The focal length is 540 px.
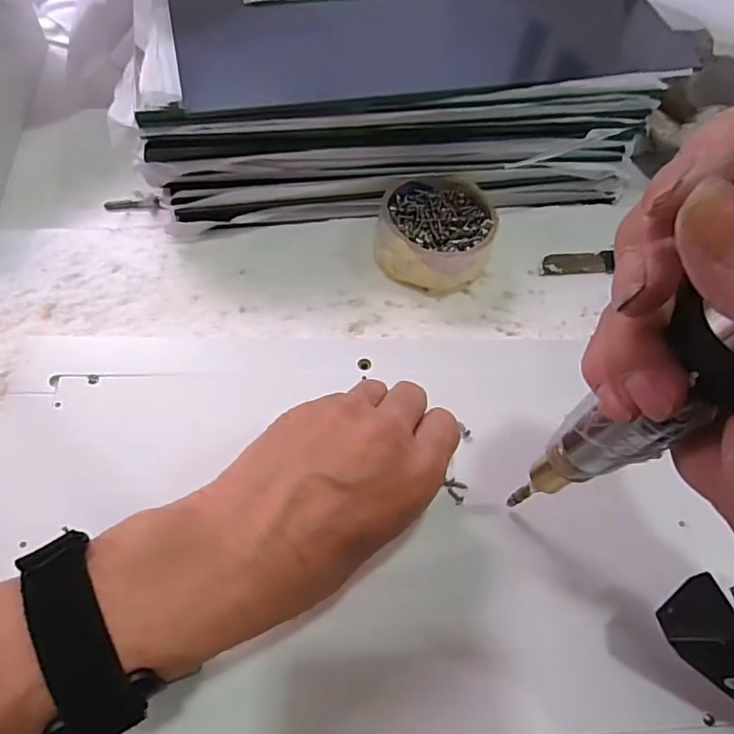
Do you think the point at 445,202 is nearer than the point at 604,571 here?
No

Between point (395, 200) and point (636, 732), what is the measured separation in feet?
1.165

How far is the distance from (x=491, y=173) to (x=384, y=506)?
27.9cm

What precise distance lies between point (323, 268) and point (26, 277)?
20.7 centimetres

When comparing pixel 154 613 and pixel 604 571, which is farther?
pixel 604 571

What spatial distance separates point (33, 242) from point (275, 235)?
0.175m

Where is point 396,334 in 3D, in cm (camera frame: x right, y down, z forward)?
(2.1, -2.2, 38.0)

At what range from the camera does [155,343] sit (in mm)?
360

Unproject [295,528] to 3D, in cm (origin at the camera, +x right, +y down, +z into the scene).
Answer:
(-2.8, 6.4, 21.2)

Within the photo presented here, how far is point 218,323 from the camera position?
37.8cm

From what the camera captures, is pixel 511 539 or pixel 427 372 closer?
pixel 511 539

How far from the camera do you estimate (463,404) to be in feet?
1.132

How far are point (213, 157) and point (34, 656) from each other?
31.5 cm

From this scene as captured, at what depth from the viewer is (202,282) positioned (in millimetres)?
396

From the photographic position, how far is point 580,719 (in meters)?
0.259

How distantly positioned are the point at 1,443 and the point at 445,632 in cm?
27.2

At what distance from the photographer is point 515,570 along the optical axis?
0.290m

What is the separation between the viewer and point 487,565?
0.290 meters

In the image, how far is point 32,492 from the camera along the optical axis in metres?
0.299

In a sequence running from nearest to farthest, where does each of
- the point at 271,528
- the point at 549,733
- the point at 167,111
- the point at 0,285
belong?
the point at 271,528
the point at 549,733
the point at 167,111
the point at 0,285

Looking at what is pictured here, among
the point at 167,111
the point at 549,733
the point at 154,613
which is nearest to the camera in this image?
the point at 154,613

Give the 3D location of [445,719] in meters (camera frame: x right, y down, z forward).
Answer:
(0.038, 0.169, 0.254)

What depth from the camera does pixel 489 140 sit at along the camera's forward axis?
0.389 meters
